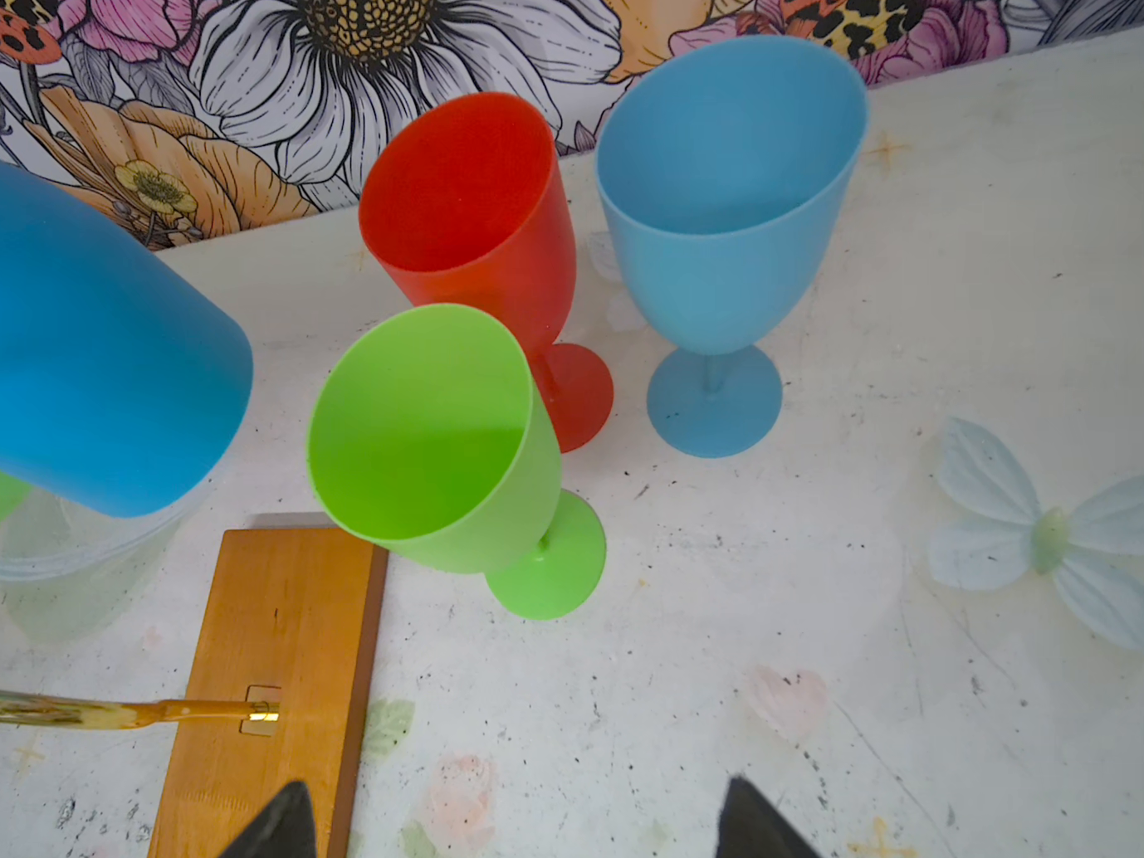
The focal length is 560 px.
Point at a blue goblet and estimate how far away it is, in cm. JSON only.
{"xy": [732, 140], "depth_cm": 22.3}
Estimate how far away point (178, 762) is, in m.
0.34
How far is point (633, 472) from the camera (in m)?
0.33
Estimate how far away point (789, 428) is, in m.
0.31
